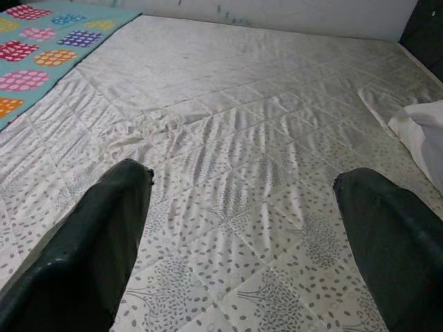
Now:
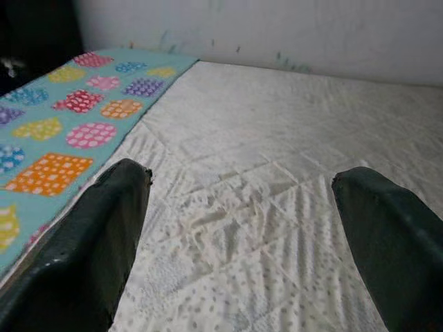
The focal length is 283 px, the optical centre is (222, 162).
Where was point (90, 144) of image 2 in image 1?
[21, 88]
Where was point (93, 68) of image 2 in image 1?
[27, 20]
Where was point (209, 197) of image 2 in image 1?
[130, 127]
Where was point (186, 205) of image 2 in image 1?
[108, 133]
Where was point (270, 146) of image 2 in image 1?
[194, 87]
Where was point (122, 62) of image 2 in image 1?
[60, 15]
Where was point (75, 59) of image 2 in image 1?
[8, 11]
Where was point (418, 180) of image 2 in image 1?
[317, 111]
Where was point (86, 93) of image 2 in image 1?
[19, 43]
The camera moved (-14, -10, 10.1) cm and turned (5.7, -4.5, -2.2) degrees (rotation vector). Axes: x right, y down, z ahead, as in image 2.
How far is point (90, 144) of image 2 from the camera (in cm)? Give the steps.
In image 1: (21, 88)
Lens distortion: small
Without the rotation = (21, 88) rotated by (-5.7, 4.5, 2.2) degrees = (59, 114)
Disparity in x = 59 - 90 = -31 px
Pixels from centre = 59 - 222 = -163 px
Depth = (focal length * move right - pixels from centre * move ahead) / disparity = (283 * (-14) - (-163) * 10.1) / (-31) = (-3962 - (-1646.3)) / (-31) = -2315.7 / (-31) = 74.7 cm
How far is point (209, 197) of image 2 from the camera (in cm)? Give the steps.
In image 1: (130, 127)
Lens distortion: small
Without the rotation = (130, 127) rotated by (-5.7, 4.5, 2.2) degrees = (155, 153)
Disparity in x = 155 - 209 = -54 px
Pixels from centre = 155 - 222 = -67 px
Depth = (focal length * move right - pixels from centre * move ahead) / disparity = (283 * (-14) - (-67) * 10.1) / (-54) = (-3962 - (-676.7)) / (-54) = -3285.3 / (-54) = 60.8 cm
